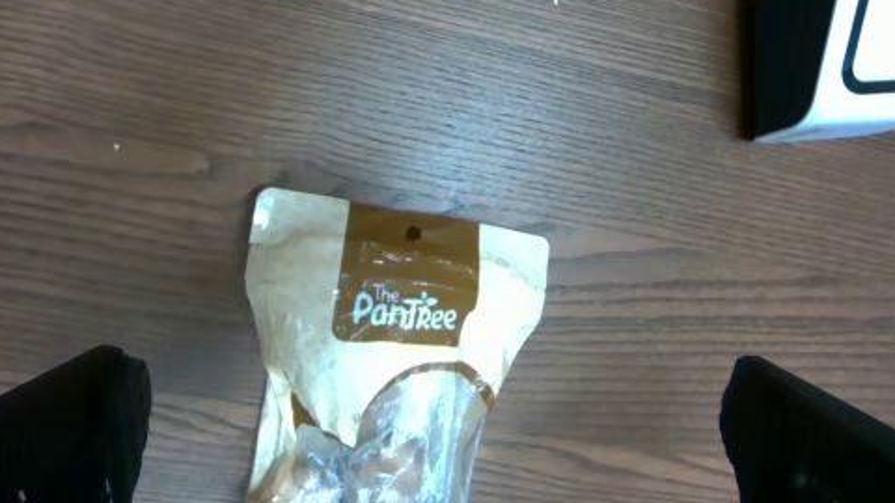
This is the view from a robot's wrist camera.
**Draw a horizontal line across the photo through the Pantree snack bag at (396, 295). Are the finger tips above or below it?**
below

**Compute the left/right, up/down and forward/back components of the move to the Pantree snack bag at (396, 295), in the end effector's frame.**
left by 1.5 centimeters / down by 10.7 centimeters / forward by 15.9 centimeters

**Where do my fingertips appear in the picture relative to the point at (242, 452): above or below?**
above

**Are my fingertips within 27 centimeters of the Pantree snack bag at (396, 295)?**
yes

